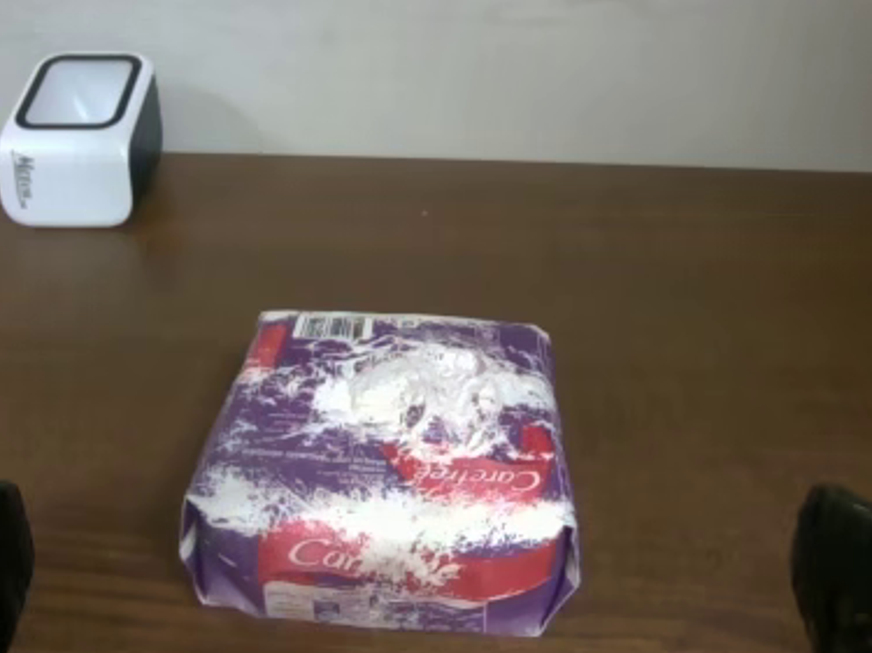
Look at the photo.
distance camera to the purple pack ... 24.0 cm
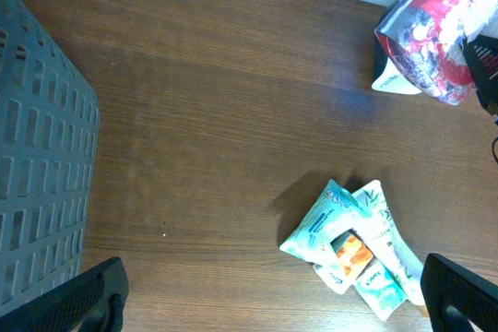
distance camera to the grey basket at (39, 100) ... 22.1 cm
